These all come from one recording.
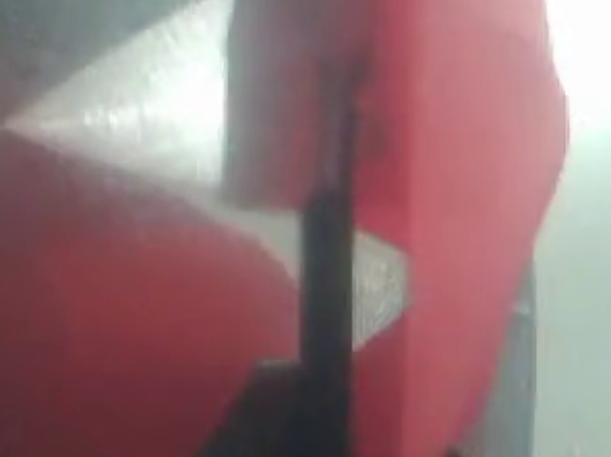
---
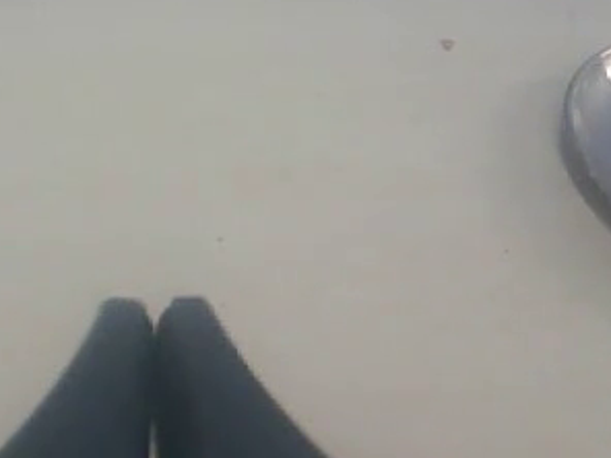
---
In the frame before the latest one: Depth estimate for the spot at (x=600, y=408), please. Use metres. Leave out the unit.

0.303

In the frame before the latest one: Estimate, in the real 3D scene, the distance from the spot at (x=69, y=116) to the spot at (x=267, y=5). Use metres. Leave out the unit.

0.050

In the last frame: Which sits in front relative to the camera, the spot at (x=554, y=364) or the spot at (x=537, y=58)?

spot at (x=554, y=364)

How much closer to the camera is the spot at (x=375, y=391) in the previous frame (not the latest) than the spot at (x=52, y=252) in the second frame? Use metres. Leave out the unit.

0.306

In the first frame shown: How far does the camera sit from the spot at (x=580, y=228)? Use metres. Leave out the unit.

0.317

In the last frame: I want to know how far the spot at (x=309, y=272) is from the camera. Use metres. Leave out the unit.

0.419

